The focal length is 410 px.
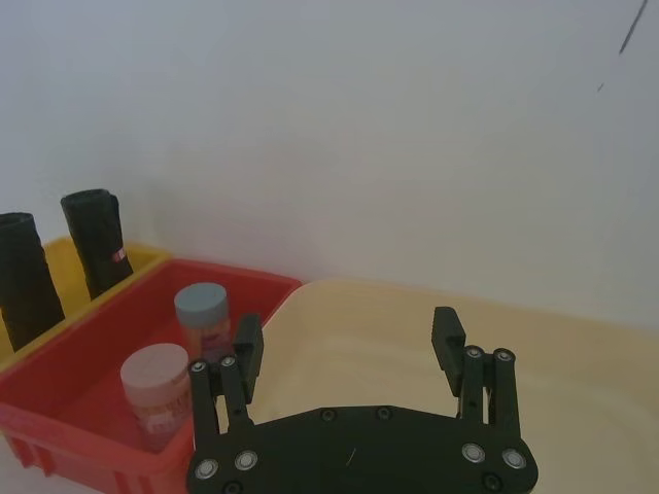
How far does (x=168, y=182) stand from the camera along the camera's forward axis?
47.3 cm

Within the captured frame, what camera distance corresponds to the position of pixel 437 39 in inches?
12.74

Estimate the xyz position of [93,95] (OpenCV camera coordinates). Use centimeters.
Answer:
(-27.0, -17.2, 45.4)

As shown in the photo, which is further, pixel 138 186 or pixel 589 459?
pixel 138 186

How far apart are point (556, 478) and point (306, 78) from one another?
1.295 ft

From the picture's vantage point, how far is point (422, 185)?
382 mm

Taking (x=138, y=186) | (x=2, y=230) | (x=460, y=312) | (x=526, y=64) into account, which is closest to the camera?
(x=526, y=64)

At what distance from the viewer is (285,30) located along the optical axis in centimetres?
36.0

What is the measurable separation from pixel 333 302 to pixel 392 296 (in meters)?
0.063

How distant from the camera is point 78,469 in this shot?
285 millimetres

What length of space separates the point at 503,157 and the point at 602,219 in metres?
0.098

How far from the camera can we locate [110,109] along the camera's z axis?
456 millimetres

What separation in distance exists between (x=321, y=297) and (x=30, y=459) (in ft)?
0.900

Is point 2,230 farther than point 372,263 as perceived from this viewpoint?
No

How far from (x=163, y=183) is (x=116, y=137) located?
0.246 feet

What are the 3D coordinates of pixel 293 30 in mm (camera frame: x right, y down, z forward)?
(-33, -193, 358)

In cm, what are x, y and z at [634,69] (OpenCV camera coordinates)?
(21.6, -12.6, 28.6)

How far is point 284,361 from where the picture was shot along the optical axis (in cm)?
38.9

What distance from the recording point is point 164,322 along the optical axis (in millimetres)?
476

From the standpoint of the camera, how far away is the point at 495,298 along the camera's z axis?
406 mm

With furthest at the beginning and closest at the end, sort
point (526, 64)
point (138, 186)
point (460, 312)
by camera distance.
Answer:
point (138, 186)
point (460, 312)
point (526, 64)

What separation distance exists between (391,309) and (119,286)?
0.288m

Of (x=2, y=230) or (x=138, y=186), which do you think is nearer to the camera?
(x=2, y=230)
